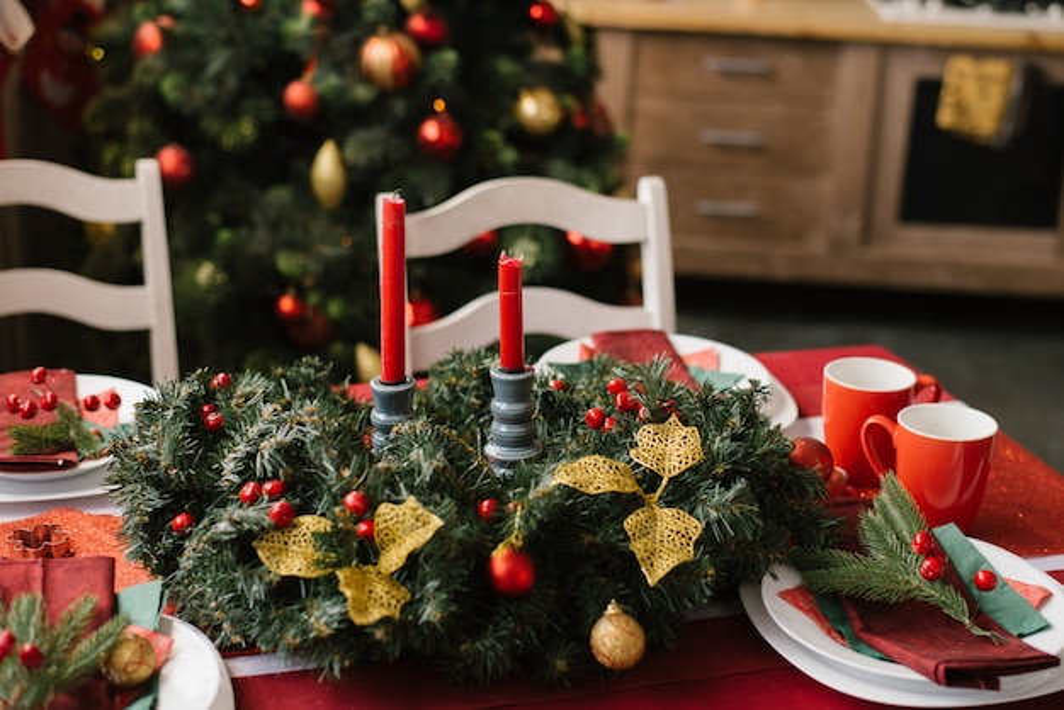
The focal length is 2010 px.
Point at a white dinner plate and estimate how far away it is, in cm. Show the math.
Pixel: (730, 362)
Edge pixels: (556, 345), (791, 396)
Size in pixels = √((791 - 556)² + (396 - 345)²) = 240 px
Physical size ≈ 24.8 cm
Depth = focal length × physical size / size in pixels = 2010 × 24.8 / 240 = 207.7 cm
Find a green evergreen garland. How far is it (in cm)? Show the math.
Pixel: (449, 488)
Edge pixels: (123, 508), (831, 518)
Size in pixels = √((831 - 123)² + (518 - 508)²) = 708 px
Physical size ≈ 55.2 cm
Depth = focal length × physical size / size in pixels = 2010 × 55.2 / 708 = 156.7 cm
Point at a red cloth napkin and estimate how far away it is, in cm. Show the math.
Pixel: (944, 641)
Edge pixels: (843, 608), (1058, 664)
Size in pixels = √((1058 - 843)² + (664 - 608)²) = 222 px
Physical size ≈ 16.9 cm
Depth = focal length × physical size / size in pixels = 2010 × 16.9 / 222 = 153.0 cm
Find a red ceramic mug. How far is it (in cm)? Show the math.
Pixel: (935, 457)
Edge pixels: (872, 415), (983, 493)
Size in pixels = √((983 - 872)² + (493 - 415)²) = 136 px
Physical size ≈ 11.7 cm
Depth = focal length × physical size / size in pixels = 2010 × 11.7 / 136 = 172.9 cm
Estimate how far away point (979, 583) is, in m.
1.605
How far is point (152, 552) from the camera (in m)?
1.613
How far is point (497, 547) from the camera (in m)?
1.509
